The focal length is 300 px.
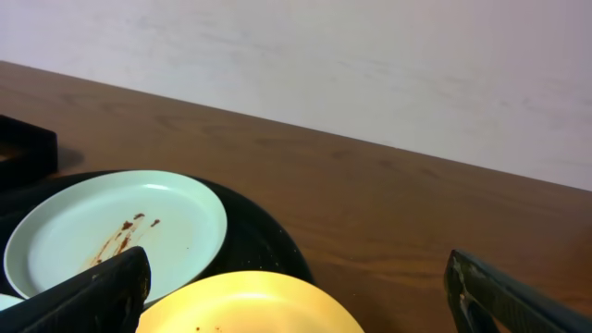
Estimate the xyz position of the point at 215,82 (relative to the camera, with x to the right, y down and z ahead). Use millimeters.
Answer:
(-158, -167, 605)

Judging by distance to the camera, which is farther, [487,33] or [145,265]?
[487,33]

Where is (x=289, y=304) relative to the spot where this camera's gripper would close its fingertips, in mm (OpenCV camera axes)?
(-3, 83, 157)

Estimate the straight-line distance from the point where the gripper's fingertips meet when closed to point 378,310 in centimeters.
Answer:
22.9

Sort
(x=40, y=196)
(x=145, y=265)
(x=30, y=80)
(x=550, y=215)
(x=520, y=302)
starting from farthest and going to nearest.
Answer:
1. (x=30, y=80)
2. (x=550, y=215)
3. (x=40, y=196)
4. (x=145, y=265)
5. (x=520, y=302)

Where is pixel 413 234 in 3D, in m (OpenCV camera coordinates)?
(0.154, 0.089, 0.386)

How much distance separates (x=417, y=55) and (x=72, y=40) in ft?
2.246

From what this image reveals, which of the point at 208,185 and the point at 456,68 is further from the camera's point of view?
the point at 456,68

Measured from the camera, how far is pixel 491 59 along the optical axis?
1.644ft

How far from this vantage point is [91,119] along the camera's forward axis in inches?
20.06

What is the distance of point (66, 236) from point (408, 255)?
36.6 cm

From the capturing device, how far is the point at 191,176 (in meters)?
0.409

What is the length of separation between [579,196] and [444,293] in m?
0.449

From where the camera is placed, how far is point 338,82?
56.3 centimetres

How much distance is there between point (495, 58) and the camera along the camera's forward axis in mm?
499

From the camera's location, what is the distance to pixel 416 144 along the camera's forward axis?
1.950 feet

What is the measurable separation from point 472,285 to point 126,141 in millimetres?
502

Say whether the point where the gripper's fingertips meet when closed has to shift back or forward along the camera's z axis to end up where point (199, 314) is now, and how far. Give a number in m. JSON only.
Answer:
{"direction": "forward", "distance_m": 0.146}

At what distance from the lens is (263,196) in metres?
0.403

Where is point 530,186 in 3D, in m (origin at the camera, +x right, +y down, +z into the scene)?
(0.445, 0.040, 0.558)

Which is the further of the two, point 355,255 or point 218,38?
point 218,38

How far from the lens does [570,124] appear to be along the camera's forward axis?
0.527m

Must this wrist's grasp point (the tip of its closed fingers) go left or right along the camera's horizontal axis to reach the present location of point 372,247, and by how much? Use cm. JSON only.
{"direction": "right", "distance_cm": 9.3}

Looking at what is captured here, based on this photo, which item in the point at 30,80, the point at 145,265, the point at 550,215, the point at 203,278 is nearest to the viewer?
the point at 145,265

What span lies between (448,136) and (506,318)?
0.572 m

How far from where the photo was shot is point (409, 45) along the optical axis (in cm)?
51.3

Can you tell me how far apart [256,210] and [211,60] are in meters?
0.362
